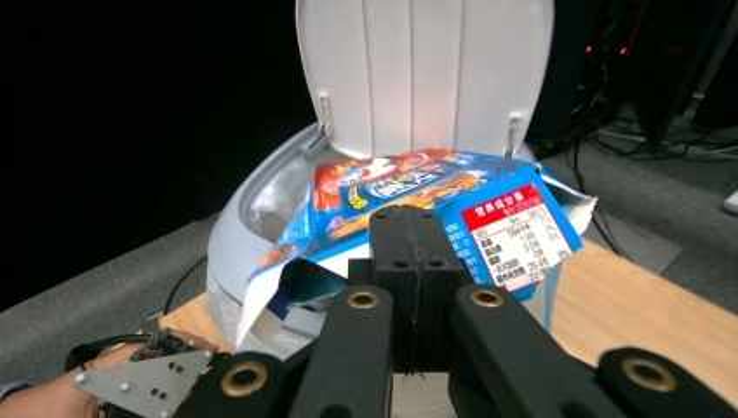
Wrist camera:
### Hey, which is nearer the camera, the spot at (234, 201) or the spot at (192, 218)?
spot at (234, 201)

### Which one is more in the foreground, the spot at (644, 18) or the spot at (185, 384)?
spot at (185, 384)

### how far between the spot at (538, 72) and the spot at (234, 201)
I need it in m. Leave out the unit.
0.20

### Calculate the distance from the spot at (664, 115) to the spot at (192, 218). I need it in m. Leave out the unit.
1.88

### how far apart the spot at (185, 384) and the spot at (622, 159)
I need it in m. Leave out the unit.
1.89

